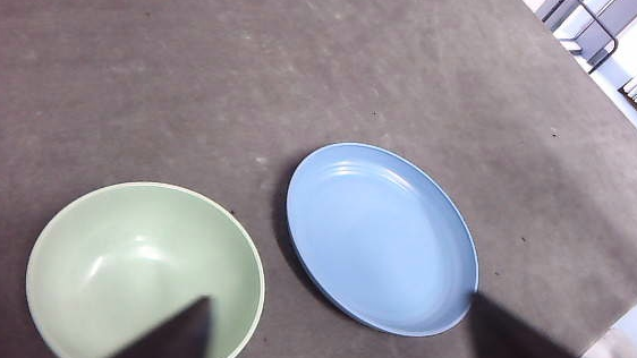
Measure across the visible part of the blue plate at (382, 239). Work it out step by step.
True size ≈ 19.6 cm
Edges: (302, 161), (460, 318)
Size in pixels = √((460 − 302)² + (318 − 161)²) = 223 px
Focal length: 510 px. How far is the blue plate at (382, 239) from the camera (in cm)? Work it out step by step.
Depth = focal length × true size / size in pixels = 510 × 19.6 / 223 = 44.8 cm
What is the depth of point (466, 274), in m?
0.489
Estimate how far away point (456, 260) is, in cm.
50.2
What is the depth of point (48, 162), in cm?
38.1
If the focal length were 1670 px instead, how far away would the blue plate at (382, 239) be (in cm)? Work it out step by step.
Depth = focal length × true size / size in pixels = 1670 × 19.6 / 223 = 146.8 cm
